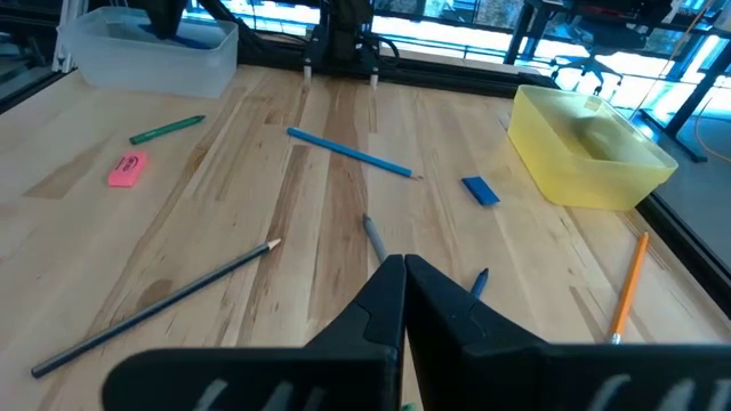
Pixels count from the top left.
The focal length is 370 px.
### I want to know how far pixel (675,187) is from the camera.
About 2.259 m

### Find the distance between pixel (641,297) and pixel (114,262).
About 0.442 m

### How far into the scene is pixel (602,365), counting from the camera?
About 0.035 m

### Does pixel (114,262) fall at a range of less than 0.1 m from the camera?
No

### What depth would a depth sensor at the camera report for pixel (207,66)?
About 0.466 m

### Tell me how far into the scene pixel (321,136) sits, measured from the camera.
About 0.463 m

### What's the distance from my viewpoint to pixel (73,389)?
About 0.210 m

